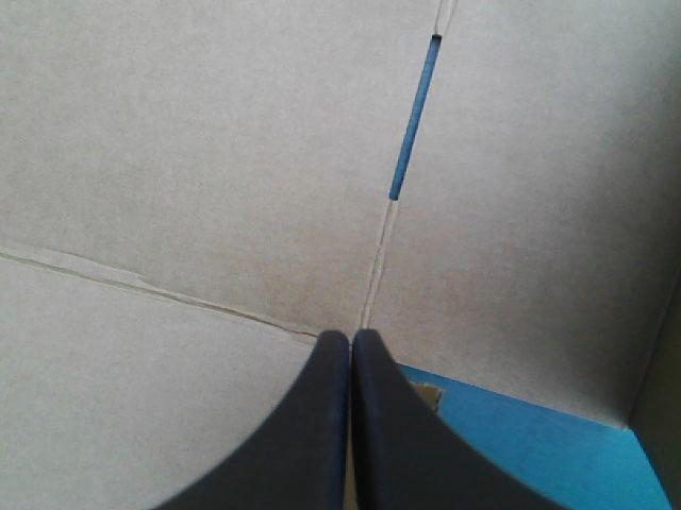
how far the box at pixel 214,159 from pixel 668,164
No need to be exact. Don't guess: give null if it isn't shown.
17 centimeters

